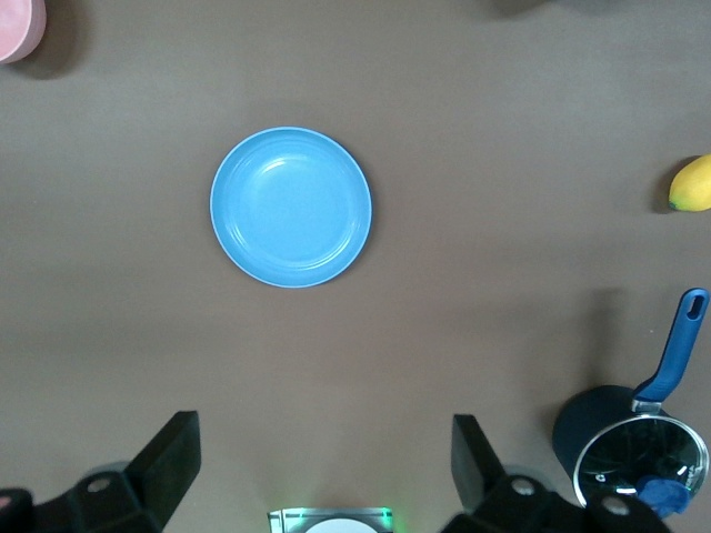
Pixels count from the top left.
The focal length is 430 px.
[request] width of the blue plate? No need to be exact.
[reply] 0.20 m
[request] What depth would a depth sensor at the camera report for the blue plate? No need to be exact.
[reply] 0.54 m
